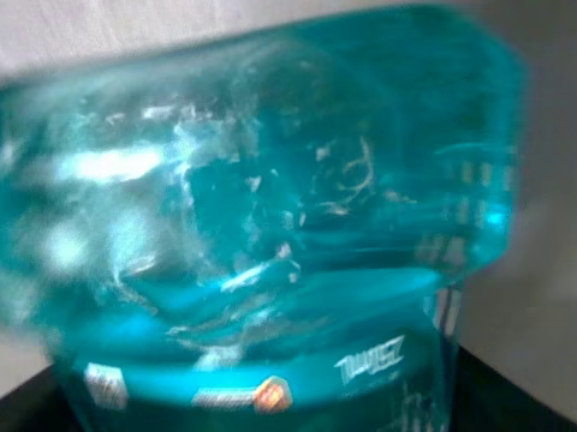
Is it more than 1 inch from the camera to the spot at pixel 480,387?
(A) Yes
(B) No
(A) Yes

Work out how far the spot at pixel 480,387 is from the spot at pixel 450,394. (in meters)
0.007 meters.

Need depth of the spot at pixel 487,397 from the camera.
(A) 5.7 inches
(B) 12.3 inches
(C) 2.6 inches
(C) 2.6 inches

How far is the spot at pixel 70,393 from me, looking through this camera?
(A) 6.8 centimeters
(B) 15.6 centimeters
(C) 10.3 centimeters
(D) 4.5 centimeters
(A) 6.8 centimeters

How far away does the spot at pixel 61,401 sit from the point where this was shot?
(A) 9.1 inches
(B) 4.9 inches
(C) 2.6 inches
(C) 2.6 inches

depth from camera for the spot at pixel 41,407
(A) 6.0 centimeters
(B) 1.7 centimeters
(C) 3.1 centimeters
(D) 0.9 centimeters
(A) 6.0 centimeters

